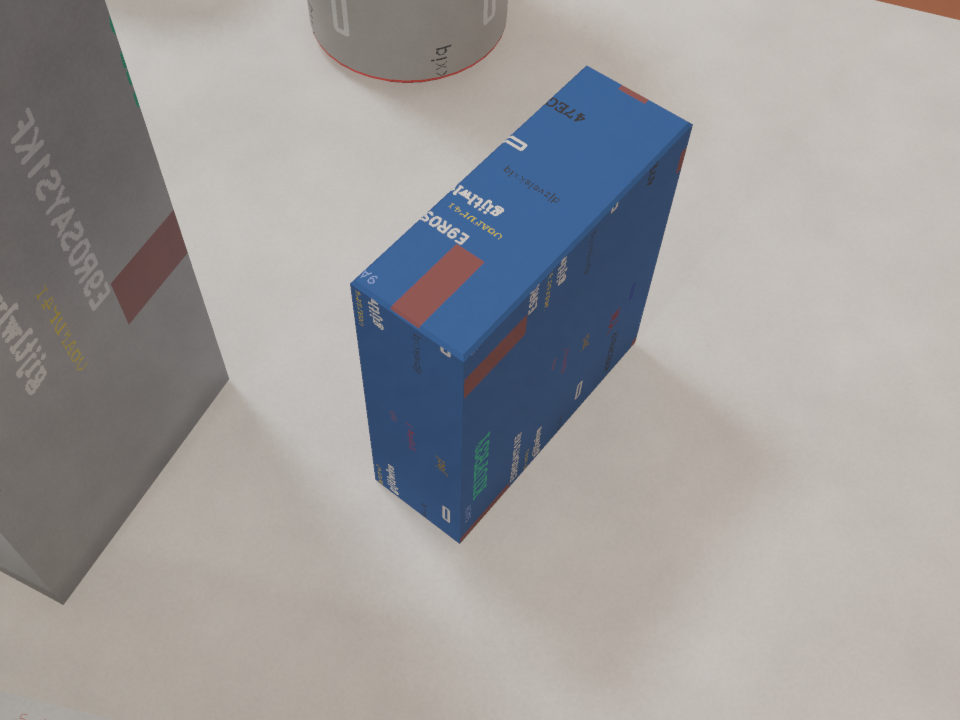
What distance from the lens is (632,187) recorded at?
22.0 cm

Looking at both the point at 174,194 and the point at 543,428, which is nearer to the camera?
the point at 543,428

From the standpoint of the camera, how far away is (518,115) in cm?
34.7

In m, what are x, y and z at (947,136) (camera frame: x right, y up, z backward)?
(0.149, 0.071, -0.346)

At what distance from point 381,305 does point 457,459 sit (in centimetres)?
4.4

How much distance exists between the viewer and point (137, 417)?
0.832 ft

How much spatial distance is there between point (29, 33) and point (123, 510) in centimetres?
12.9

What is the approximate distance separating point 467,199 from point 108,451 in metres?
0.103

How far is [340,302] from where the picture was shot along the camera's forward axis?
306 millimetres

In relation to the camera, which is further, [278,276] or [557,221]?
[278,276]

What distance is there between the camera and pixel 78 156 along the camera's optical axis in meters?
0.196

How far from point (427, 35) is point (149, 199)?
0.139 m

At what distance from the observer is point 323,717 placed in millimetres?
245

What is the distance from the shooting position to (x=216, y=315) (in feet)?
0.994

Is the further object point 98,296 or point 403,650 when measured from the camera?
point 403,650

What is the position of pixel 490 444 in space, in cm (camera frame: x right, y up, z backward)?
(0.2, -1.9, -24.0)

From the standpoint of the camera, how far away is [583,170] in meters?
0.221
